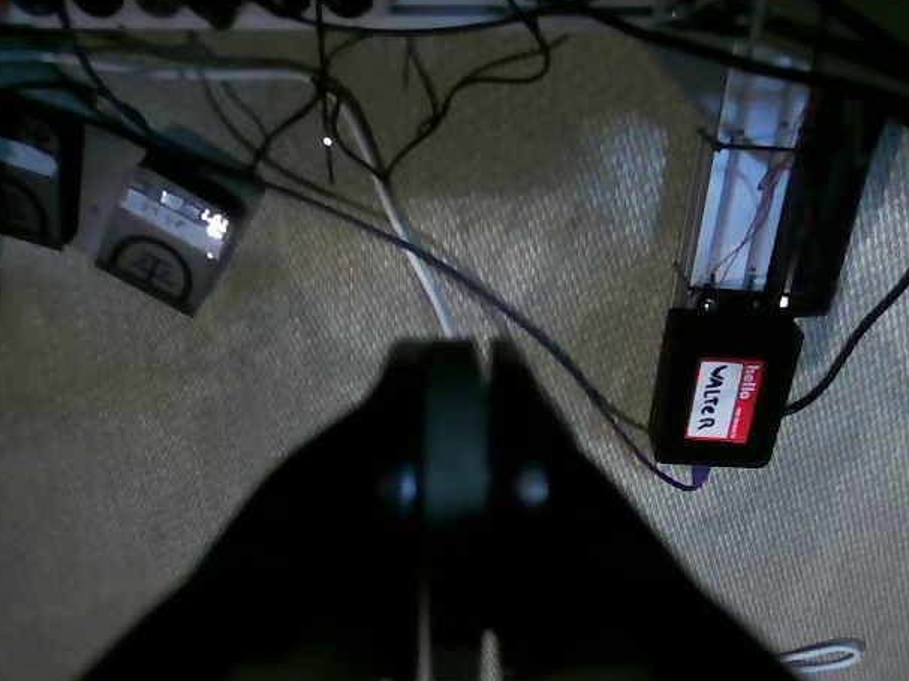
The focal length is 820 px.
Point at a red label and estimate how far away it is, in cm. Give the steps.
Location: (730, 395)
Edge pixels: (717, 440), (733, 359)
Apparent span = √((733 - 717)² + (440 - 359)²) = 83 px
Physical span ≈ 6.8 cm
Depth = focal length × physical span / apparent span = 820 × 6.8 / 83 = 67.2 cm
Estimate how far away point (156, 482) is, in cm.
83.7
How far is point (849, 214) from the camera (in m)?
0.563
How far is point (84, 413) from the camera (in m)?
0.801
